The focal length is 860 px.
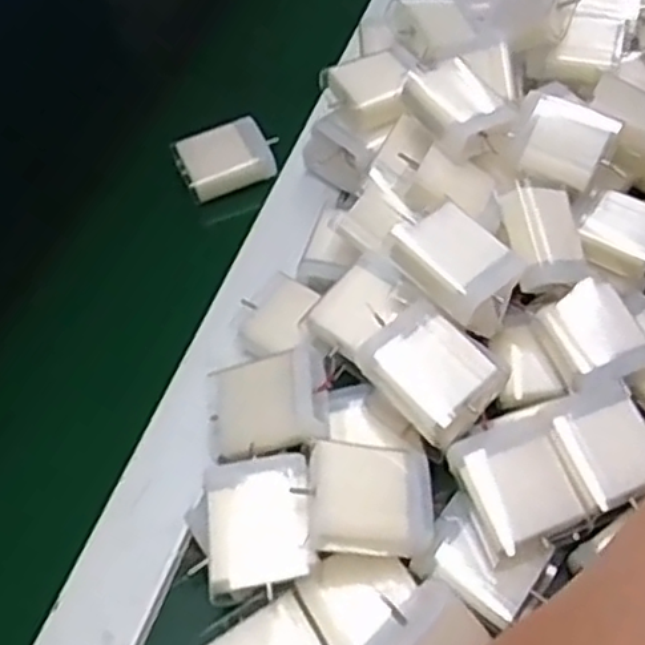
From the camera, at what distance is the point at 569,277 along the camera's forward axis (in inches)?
15.19

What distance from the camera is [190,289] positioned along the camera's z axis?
4.742 feet

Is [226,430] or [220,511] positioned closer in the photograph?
[220,511]

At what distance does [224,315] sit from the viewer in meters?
0.439

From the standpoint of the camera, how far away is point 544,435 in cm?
35.2

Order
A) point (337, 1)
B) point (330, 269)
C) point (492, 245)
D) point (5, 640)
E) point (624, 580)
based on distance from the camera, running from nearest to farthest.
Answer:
point (624, 580) < point (492, 245) < point (330, 269) < point (337, 1) < point (5, 640)

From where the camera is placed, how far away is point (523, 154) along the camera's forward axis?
0.416 metres

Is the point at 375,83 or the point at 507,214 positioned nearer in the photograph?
the point at 507,214

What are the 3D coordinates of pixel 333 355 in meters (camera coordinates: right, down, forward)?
(0.006, 0.015, 0.394)

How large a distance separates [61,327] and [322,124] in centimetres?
100.0

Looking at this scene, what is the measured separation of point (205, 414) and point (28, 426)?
104.7 centimetres

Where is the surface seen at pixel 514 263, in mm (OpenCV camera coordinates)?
(85, -26, 374)

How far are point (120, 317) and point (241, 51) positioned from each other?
1.595 feet

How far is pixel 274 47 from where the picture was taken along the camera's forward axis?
113.0cm

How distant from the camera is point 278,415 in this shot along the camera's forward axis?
381 mm

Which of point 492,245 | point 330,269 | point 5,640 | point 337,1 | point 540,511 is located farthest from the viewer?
point 5,640

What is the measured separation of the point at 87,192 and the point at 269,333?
1037 mm

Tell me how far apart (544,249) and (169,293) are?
110.9 cm

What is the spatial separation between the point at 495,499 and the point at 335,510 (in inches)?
2.54

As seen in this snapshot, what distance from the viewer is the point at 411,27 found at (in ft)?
1.556

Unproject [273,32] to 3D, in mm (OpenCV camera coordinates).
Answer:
(-63, -379, 1116)

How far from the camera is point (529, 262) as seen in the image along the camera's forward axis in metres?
0.378

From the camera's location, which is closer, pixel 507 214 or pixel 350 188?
pixel 507 214
